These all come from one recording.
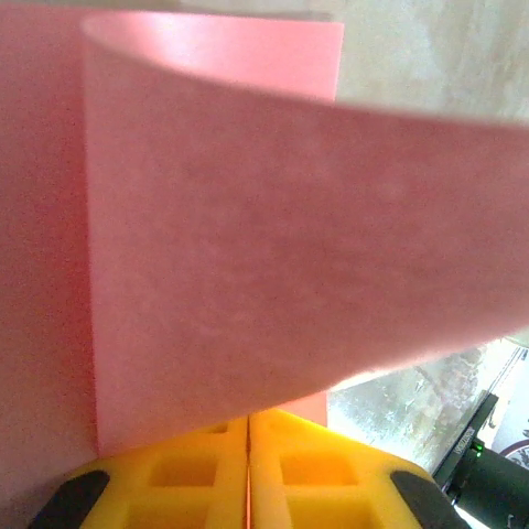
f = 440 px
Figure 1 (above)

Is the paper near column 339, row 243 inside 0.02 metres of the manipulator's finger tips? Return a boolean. False
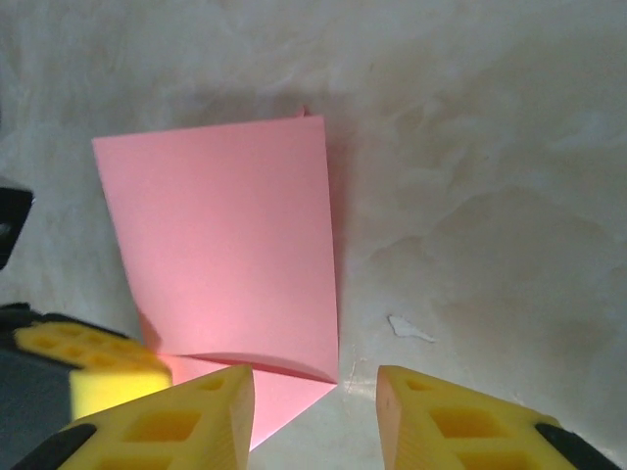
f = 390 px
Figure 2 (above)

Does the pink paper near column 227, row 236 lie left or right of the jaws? Left.
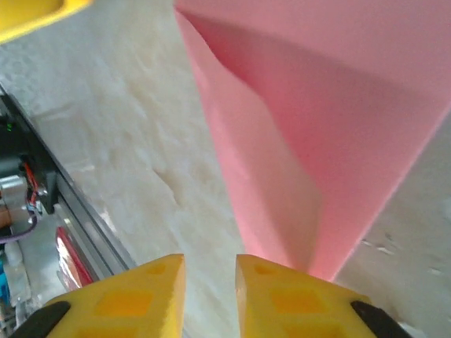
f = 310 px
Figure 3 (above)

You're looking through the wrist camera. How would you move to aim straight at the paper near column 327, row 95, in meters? Right by 0.032 metres, then up by 0.050 metres.
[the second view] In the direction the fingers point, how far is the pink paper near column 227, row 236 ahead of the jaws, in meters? About 0.070 metres.
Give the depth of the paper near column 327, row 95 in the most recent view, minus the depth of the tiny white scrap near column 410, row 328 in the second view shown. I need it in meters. -0.042 metres.
